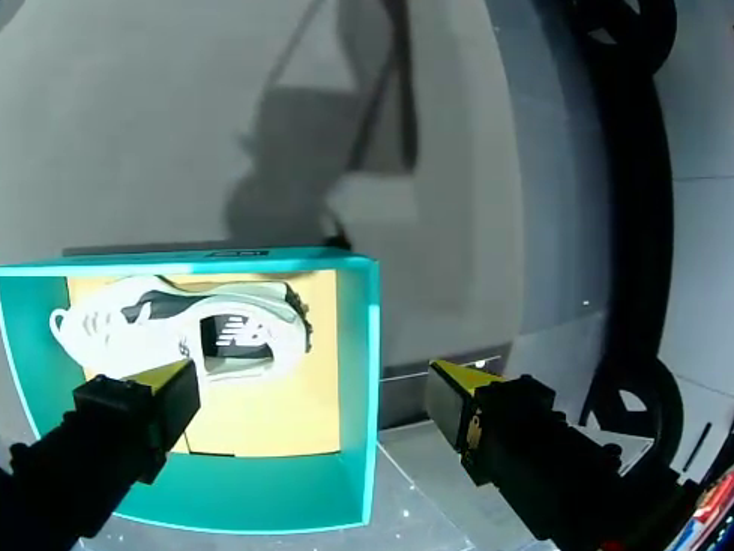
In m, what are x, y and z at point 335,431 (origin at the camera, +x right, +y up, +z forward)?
(-0.037, -0.212, 0.394)

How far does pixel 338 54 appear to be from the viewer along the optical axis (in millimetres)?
332

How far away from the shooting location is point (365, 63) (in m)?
0.343

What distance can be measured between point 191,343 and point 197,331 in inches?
0.48

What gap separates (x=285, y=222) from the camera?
1.137 ft

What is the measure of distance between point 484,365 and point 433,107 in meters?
0.378

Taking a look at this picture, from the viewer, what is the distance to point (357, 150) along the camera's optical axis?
35.7cm

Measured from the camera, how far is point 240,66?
0.303m

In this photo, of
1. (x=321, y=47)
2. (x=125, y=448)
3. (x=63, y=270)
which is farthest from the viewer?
(x=321, y=47)

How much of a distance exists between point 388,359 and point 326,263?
22.2cm

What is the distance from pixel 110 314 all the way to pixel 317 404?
0.268 meters

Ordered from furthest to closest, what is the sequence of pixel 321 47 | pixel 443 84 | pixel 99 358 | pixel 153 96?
pixel 443 84, pixel 321 47, pixel 153 96, pixel 99 358

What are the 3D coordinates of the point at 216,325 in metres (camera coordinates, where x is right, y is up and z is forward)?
(-0.150, -0.052, 0.293)

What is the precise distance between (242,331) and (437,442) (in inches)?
10.87

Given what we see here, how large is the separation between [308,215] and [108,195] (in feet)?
0.833

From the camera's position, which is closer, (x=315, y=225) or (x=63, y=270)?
(x=63, y=270)

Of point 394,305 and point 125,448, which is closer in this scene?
point 125,448

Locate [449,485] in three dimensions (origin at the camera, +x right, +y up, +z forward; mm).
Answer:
(83, -197, 245)

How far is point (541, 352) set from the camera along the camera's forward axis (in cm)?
49.4

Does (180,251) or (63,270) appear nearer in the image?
(63,270)

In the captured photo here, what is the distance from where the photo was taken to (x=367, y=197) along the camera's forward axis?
368 mm

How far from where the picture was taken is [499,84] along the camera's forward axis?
40.0 cm

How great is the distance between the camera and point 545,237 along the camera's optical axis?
463 millimetres
